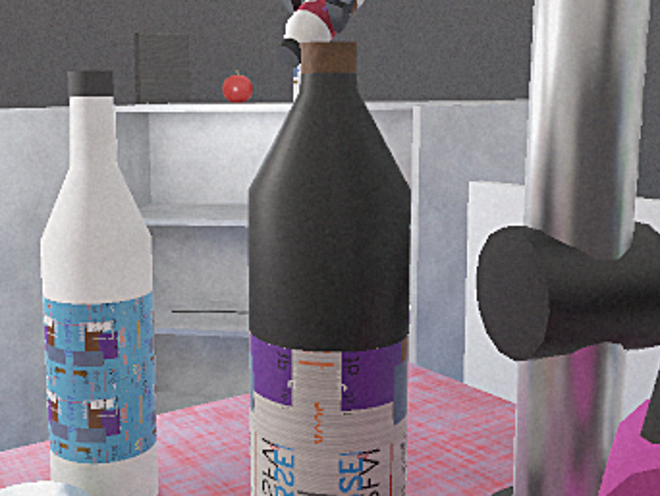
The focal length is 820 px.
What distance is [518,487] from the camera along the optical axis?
50.2cm

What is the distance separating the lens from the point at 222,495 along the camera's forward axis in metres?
0.59

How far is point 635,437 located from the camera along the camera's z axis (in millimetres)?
364

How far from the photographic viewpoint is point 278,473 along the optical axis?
44.2cm

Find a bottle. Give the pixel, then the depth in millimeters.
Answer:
[329,358], 422 millimeters

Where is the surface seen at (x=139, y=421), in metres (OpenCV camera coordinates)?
(-0.130, 0.119, 0.558)

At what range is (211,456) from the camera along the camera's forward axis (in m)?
0.66

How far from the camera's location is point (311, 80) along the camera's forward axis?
426mm

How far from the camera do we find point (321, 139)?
417 millimetres

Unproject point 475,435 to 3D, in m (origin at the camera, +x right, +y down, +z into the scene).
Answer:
(0.119, 0.155, 0.714)

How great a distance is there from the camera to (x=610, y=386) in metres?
0.47
